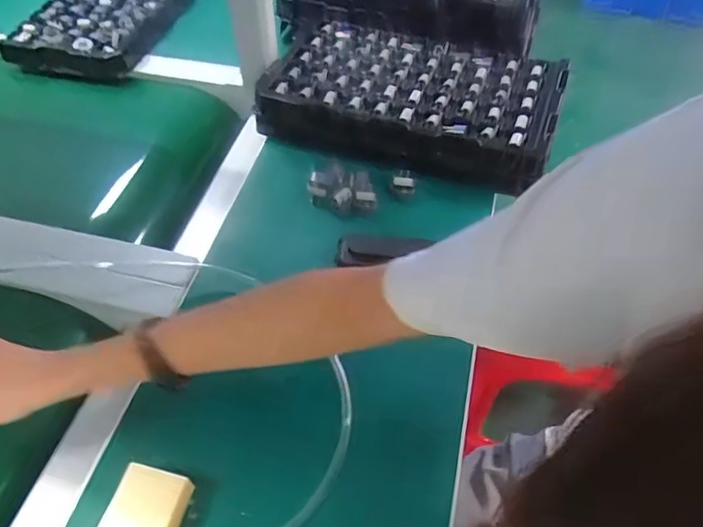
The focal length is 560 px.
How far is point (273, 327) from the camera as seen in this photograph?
0.42 m

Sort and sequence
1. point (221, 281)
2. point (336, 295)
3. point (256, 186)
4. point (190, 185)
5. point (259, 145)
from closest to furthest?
point (336, 295) < point (221, 281) < point (256, 186) < point (259, 145) < point (190, 185)

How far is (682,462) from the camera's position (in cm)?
31.6

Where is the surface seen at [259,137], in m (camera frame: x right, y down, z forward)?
(-0.120, -0.165, 0.735)

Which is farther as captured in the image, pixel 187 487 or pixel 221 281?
pixel 221 281

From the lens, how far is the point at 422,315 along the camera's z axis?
362mm

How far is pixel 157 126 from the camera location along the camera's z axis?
0.89 meters

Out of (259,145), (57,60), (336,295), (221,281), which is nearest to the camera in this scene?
(336,295)

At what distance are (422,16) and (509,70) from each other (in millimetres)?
158

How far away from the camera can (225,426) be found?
47.6 cm

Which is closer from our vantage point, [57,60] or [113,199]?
[57,60]

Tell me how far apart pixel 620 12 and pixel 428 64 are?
84.65 inches

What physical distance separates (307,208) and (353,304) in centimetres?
28.2

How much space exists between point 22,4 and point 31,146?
387 mm

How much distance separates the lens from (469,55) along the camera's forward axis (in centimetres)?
77.4

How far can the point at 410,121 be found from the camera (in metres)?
0.67

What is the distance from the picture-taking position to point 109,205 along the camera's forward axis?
1.03 meters

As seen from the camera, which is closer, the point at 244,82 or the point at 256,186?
the point at 256,186

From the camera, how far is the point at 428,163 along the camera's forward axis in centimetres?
66.5

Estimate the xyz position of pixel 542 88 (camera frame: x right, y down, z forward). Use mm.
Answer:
(243, -224, 722)

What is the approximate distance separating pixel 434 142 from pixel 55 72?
23.31 inches

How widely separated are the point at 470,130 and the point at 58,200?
30.69 inches

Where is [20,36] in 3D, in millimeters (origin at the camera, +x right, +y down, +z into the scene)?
(-511, -351, 860)
